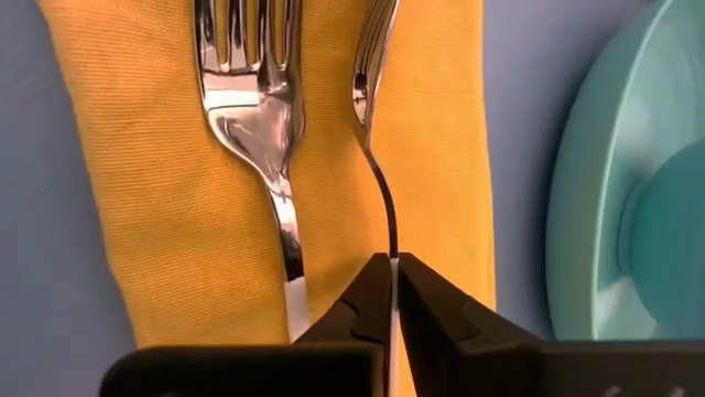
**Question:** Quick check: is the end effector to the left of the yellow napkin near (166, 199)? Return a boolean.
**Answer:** False

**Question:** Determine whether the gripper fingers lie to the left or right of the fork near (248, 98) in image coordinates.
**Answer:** Right.

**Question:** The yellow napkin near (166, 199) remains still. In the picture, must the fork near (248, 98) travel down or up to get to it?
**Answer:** Down.

